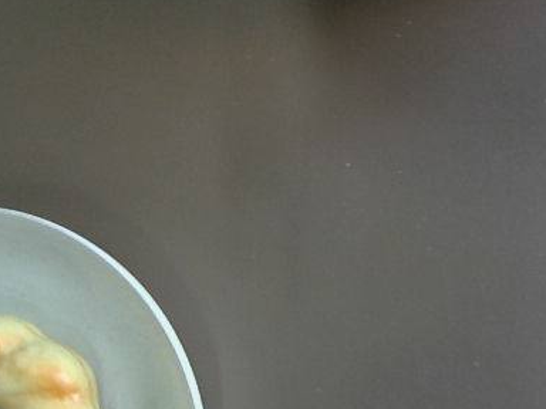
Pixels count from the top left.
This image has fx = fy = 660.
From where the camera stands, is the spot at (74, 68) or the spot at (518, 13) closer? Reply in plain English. The spot at (518, 13) is the nearer one.
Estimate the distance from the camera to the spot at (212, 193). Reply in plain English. Somewhere near 11.4 inches.
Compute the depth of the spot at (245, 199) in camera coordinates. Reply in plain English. It's roughly 11.3 inches from the lens.
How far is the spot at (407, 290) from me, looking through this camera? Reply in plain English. I'd say 10.6 inches.
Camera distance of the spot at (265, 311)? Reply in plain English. Somewhere near 11.1 inches.
